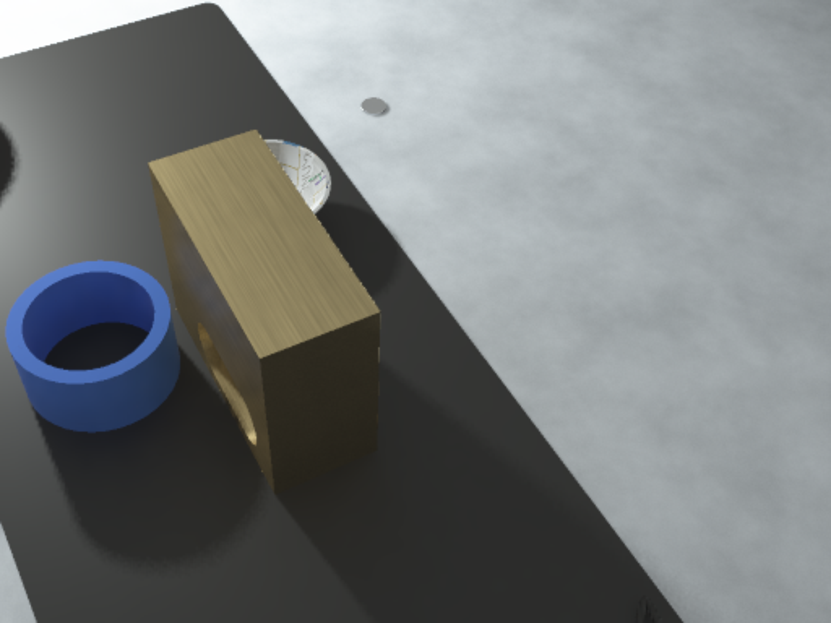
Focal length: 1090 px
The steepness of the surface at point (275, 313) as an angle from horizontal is 0°.
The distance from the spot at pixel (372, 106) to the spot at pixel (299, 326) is 35.4 centimetres.
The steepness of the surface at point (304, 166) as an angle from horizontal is 52°.
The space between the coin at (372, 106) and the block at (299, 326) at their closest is 18.4 centimetres.
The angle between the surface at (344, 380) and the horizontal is 90°.
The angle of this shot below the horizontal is 50°.
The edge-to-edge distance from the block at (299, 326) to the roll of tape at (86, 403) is 1.0 centimetres.
